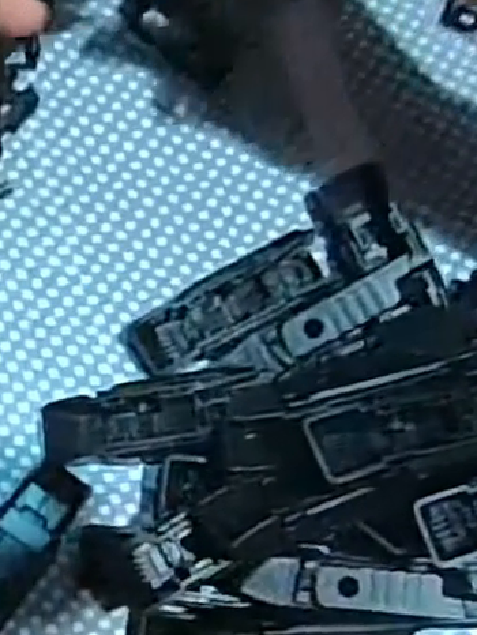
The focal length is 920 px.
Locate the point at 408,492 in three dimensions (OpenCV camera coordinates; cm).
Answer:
(4.6, 4.8, 25.5)

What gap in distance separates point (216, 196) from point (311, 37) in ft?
0.215

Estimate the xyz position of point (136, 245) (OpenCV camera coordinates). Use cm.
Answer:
(-3.2, -2.2, 29.6)

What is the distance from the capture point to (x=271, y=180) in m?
0.312

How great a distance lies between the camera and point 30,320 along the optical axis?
0.279m

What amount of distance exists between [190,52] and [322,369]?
12.0 centimetres

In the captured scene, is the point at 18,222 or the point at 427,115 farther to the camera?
the point at 427,115

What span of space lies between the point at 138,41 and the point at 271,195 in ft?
0.221

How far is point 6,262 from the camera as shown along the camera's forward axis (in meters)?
0.284

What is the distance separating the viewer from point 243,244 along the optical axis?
30.3 centimetres

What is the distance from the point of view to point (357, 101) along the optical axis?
0.326 metres

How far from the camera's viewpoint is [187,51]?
32.1cm

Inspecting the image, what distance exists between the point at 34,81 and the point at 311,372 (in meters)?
0.130

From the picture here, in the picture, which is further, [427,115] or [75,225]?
[427,115]

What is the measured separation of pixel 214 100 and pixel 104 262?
0.221ft

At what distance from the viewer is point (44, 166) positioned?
29.7 cm

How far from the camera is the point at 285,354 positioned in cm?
27.0

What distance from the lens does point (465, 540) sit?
0.248m

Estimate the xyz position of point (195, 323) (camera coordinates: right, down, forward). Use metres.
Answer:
(-0.013, 0.002, 0.287)

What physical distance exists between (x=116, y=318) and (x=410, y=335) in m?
0.089
